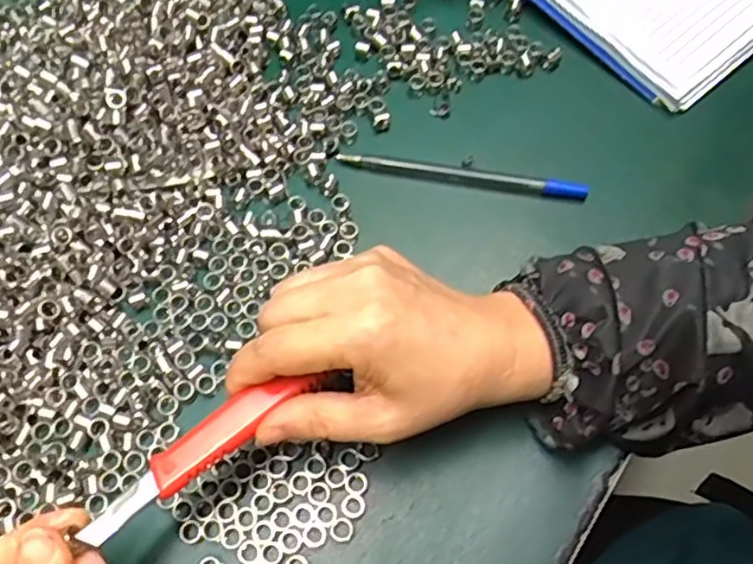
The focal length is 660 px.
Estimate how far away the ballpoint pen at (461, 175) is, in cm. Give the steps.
Opposite edges: (333, 156), (589, 193)
Actual size parallel to the image plane ≈ 14.8 cm
Size in pixels = √((589 - 333)² + (193 - 156)²) = 259 px
Distance from the camera = focal length · actual size / size in pixels = 660 · 14.8 / 259 = 37.7 cm
